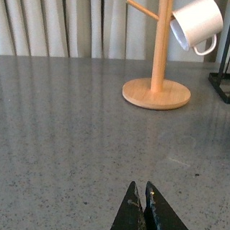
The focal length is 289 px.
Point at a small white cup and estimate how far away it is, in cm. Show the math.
Pixel: (196, 24)
Edges: (177, 39), (221, 17)
Span in the image = sqrt((221 - 177)**2 + (39 - 17)**2) = 49 px
Actual span ~ 8.0 cm
Depth = focal length * actual span / span in the image = 289 * 8.0 / 49 = 47.2 cm
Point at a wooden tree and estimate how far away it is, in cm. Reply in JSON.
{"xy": [158, 34], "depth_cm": 48.2}
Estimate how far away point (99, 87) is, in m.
0.58
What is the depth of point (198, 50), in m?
0.54
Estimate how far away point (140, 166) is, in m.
0.36
